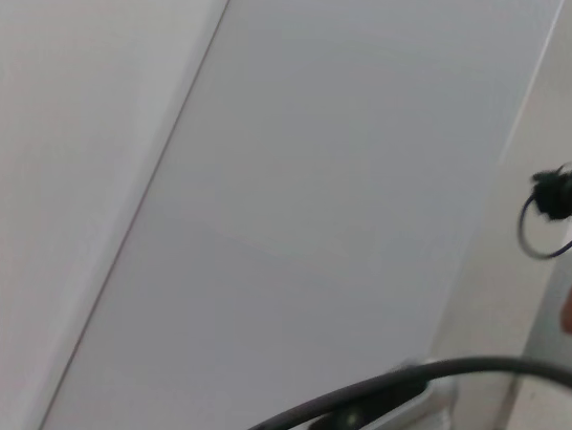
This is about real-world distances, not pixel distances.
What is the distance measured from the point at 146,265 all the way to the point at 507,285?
49.32 inches

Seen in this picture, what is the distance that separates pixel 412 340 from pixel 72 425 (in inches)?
15.98

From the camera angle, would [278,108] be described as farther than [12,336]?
Yes

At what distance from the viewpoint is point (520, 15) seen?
0.78 m

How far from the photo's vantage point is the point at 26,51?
49.8 centimetres

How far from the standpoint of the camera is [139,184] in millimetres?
796

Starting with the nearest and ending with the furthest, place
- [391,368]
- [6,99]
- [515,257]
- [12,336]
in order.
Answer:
[6,99], [12,336], [391,368], [515,257]

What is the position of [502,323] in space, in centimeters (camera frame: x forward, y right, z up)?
(175.5, 58.6, -29.5)

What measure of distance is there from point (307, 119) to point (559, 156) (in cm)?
121.3

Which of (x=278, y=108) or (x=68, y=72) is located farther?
(x=278, y=108)

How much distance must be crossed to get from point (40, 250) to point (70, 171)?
0.08 m

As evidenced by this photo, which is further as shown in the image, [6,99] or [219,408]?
[219,408]

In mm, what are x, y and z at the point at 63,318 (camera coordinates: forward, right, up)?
(715, -249, -116)

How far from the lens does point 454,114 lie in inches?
30.08

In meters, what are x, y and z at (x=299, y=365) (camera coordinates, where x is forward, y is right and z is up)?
(0.731, 0.015, -0.172)

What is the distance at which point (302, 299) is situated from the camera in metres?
0.75

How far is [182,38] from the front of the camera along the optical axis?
30.55 inches

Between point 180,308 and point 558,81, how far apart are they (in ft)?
4.71

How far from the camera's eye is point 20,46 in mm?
489

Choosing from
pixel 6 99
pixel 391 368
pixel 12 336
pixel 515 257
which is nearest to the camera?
pixel 6 99

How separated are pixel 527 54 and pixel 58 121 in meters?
0.54

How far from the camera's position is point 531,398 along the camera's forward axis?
5.841ft

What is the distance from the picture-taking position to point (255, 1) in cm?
83.9
